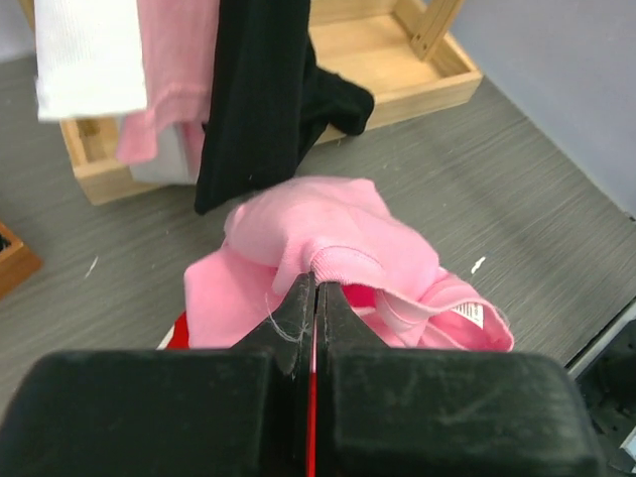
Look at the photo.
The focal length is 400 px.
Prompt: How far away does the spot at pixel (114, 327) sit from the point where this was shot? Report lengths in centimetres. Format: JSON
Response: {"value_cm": 38.8}

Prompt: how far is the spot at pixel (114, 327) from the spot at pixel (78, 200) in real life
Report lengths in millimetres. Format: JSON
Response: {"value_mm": 157}

